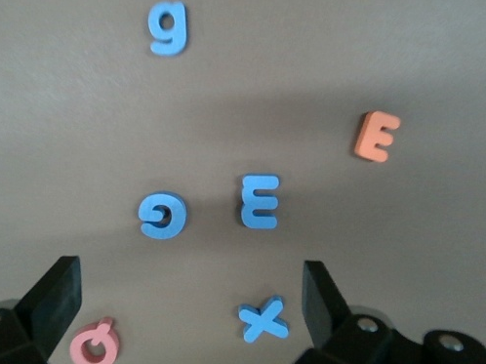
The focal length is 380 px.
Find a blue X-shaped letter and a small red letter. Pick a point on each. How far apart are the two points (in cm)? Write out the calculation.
Blue X-shaped letter: pixel (262, 320), depth: about 26.4 cm
Small red letter: pixel (372, 136), depth: about 25.1 cm
Offset across the image: about 14.8 cm
Depth offset = 26.4 - 25.1 = 1.3 cm
Distance = sqrt(offset across the image^2 + depth offset^2) = sqrt(14.8^2 + 1.3^2) = 14.9 cm
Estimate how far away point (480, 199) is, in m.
0.27
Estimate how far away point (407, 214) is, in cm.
26.5
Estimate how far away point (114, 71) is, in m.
0.25
